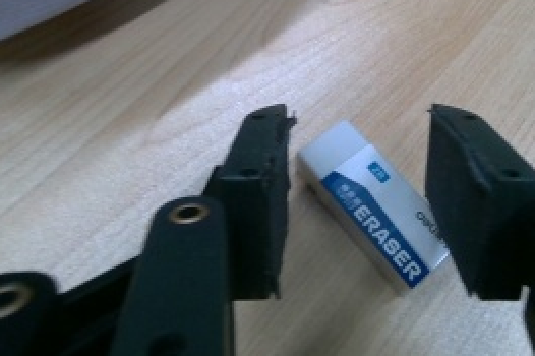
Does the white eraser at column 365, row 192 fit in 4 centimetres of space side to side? Yep.
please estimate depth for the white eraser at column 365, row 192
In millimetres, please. 110
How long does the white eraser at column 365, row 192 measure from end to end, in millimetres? 42
